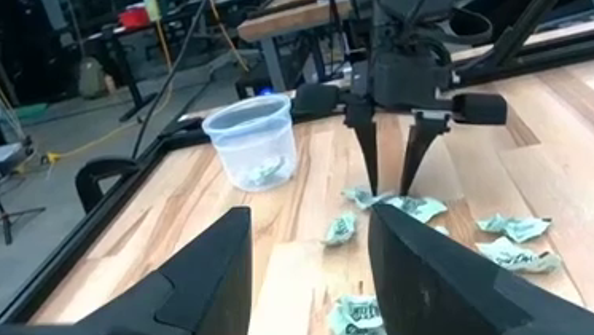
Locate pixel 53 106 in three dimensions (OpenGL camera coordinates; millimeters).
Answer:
(-2358, 591, -4817)

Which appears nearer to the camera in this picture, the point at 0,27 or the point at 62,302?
the point at 62,302

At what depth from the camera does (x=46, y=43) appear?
4.539 metres

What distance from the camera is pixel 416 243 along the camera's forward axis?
86 millimetres

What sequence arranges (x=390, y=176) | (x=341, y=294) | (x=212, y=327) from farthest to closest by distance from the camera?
(x=390, y=176) > (x=341, y=294) > (x=212, y=327)

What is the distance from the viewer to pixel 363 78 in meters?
0.476

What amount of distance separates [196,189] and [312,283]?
28.1 centimetres

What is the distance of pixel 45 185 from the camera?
3492 millimetres

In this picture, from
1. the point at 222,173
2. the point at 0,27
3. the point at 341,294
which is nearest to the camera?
the point at 341,294

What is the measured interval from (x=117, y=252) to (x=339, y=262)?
0.257 m

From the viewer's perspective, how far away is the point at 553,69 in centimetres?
70.5

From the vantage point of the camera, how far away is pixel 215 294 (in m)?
0.068

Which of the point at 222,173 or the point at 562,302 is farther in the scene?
the point at 222,173

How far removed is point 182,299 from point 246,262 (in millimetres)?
23

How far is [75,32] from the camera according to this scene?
4537mm

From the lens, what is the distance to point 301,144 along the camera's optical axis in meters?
0.697

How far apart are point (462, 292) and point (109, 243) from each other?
21.98 inches

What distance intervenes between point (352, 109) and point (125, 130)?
3.613 metres

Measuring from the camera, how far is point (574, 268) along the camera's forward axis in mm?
357

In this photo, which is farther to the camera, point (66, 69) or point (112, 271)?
point (66, 69)

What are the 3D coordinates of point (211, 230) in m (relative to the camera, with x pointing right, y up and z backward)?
(-0.015, -0.011, -0.091)

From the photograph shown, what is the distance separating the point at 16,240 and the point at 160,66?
83.82 inches

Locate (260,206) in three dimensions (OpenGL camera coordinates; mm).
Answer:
(-41, -42, -560)
